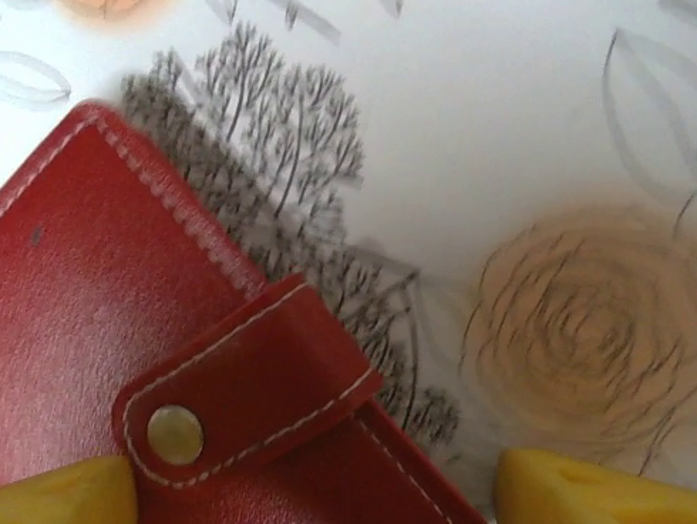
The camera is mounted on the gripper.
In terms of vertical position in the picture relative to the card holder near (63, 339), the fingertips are further down.
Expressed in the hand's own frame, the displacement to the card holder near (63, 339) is 4.3 centimeters left, 2.1 centimeters up and 1.1 centimeters forward.
